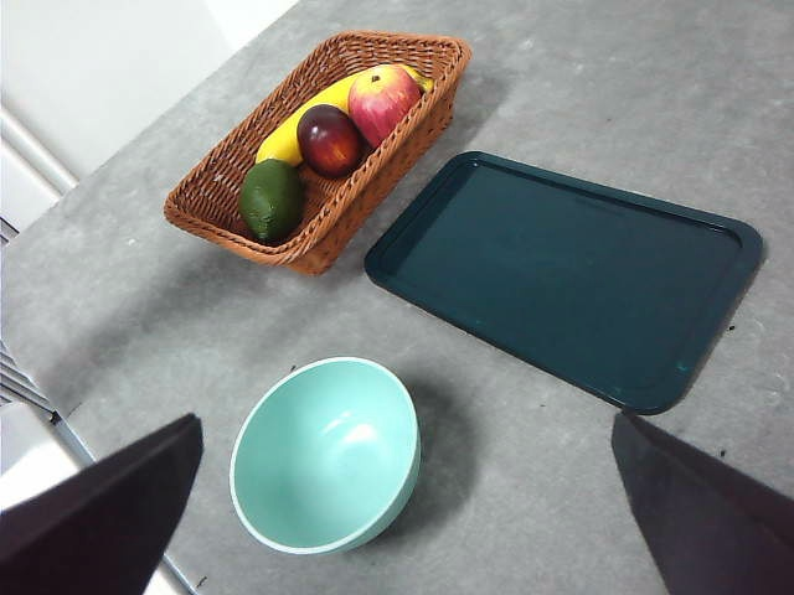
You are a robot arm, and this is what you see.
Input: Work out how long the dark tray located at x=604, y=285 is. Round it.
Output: about 11 inches
